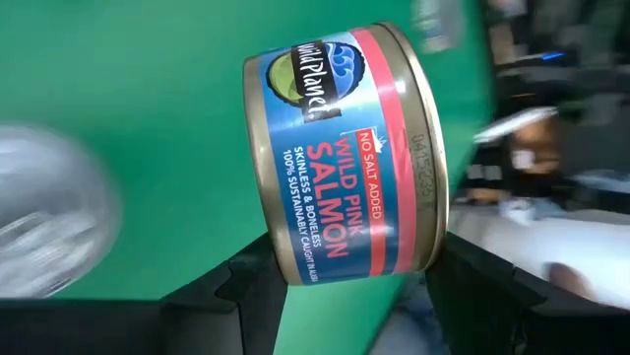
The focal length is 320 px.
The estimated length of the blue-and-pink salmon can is 67 mm.
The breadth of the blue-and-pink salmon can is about 45 mm.
